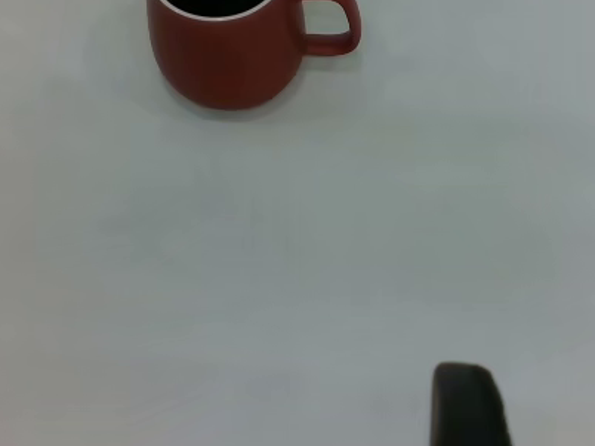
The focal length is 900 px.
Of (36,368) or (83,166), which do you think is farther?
(83,166)

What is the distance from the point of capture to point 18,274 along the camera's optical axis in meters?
0.51

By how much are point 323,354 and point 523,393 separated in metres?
0.11

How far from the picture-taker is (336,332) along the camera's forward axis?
0.49 metres

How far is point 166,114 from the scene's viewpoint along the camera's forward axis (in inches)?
21.83

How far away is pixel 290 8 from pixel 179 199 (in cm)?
12.8

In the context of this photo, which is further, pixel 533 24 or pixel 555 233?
pixel 533 24

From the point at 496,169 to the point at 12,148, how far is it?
0.29m

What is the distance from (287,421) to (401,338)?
0.250ft

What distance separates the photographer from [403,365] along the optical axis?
0.48m

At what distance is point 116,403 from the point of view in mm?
474

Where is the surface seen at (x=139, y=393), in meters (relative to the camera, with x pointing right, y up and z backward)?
(-0.082, -0.088, -0.476)

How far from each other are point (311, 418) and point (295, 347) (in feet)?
0.13

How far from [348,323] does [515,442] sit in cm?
10.5

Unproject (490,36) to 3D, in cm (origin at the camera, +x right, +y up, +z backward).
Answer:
(12.7, 12.3, -58.7)

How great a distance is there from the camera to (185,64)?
513mm

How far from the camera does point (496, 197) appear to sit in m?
0.53

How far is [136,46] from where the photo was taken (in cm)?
57.7

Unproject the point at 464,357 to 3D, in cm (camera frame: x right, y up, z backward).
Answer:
(9.0, -7.2, -48.8)

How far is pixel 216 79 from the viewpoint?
517mm

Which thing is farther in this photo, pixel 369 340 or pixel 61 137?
pixel 61 137
